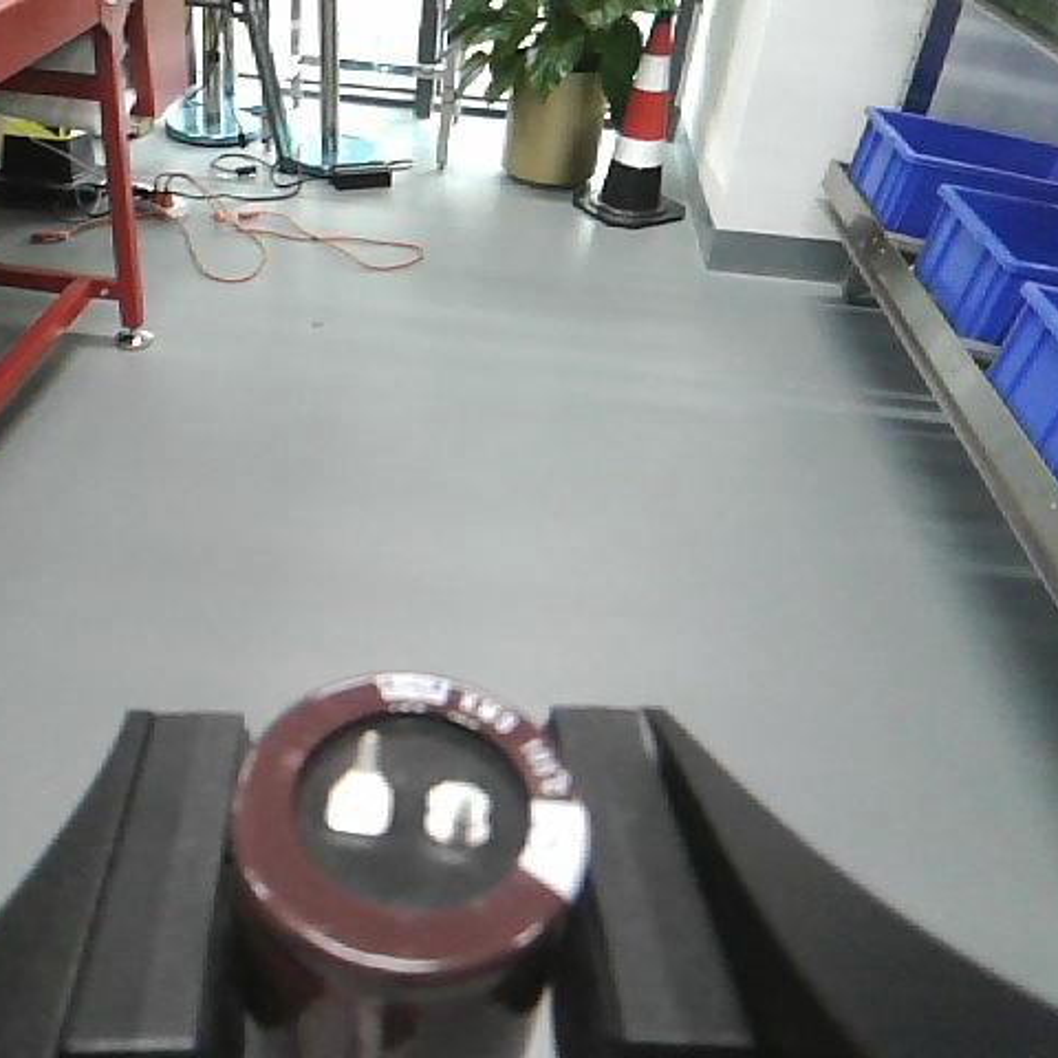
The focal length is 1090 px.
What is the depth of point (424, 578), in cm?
176.5
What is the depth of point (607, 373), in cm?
230.8
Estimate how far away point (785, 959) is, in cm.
8.1
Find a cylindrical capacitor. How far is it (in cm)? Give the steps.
Position in the image: (411, 836)
Edge pixels: (239, 865), (585, 865)
Size in pixels = 585 - 239 = 346 px
True size ≈ 3.0 cm
Distance from the camera = focal length * true size / size in pixels = 1090 * 3.0 / 346 = 9.5 cm
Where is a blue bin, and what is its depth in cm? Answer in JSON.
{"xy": [1043, 373], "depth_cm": 151.7}
